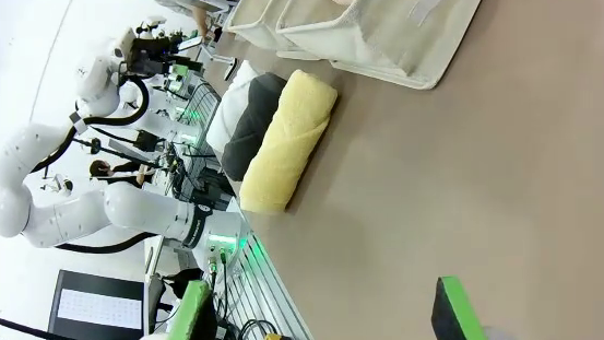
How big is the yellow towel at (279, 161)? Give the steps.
Real size ≈ 21.1 cm
Endpoints: (258, 211), (317, 79)
Size in pixels = √((317 - 258)² + (211 - 79)²) = 145 px
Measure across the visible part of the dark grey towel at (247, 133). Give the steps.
Real size ≈ 21.4 cm
Endpoints: (230, 178), (272, 73)
Size in pixels = √((272 - 230)² + (178 - 73)²) = 113 px
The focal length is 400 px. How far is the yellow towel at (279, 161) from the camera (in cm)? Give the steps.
Distance = focal length · real size / size in pixels = 400 · 21.1 / 145 = 58.2 cm
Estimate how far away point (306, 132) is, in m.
0.56
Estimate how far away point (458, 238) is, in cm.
33.4
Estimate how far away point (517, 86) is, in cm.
32.4
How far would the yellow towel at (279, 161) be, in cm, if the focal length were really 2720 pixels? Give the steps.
Distance = focal length · real size / size in pixels = 2720 · 21.1 / 145 = 395.8 cm
